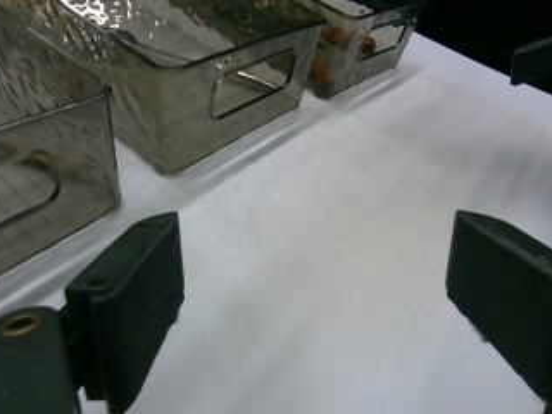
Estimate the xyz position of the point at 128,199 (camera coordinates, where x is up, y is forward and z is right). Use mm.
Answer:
(5, 227, -88)

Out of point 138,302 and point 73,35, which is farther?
point 73,35

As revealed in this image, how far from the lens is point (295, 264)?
21.8cm

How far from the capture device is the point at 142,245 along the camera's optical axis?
0.08 m

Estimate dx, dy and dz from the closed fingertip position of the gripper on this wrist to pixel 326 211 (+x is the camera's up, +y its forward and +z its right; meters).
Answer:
(0.005, 0.139, 0.022)

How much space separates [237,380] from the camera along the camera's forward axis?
16.9 cm

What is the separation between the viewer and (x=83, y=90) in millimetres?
181

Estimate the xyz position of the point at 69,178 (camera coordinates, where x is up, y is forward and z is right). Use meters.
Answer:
(0.013, 0.177, -0.096)

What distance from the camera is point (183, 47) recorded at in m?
0.36

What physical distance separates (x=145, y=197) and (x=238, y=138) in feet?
0.28

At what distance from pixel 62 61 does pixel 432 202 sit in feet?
0.82

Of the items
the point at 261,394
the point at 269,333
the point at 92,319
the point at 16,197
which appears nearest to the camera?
the point at 92,319

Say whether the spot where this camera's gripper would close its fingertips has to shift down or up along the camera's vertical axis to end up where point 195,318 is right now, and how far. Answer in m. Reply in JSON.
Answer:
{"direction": "down", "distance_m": 0.047}

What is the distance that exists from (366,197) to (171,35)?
25.8 centimetres

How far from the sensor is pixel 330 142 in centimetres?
30.7

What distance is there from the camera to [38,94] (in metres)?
0.22

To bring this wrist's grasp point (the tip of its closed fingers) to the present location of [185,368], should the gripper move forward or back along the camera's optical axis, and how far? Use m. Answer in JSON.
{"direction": "forward", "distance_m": 0.055}

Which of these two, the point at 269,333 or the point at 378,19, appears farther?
the point at 378,19

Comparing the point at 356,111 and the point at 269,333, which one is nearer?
the point at 269,333

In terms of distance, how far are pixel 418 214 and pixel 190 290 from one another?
6.67 inches

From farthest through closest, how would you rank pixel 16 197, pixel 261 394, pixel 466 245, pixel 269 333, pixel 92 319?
pixel 16 197 → pixel 269 333 → pixel 261 394 → pixel 466 245 → pixel 92 319

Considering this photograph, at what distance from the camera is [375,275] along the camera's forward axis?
22.4 cm

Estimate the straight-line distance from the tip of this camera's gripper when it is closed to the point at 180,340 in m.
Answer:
0.10

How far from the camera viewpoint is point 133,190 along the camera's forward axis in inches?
9.12

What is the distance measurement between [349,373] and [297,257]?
69mm

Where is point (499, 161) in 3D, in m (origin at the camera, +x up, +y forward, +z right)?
(0.043, 0.341, 0.208)

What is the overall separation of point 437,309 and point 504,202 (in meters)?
0.14
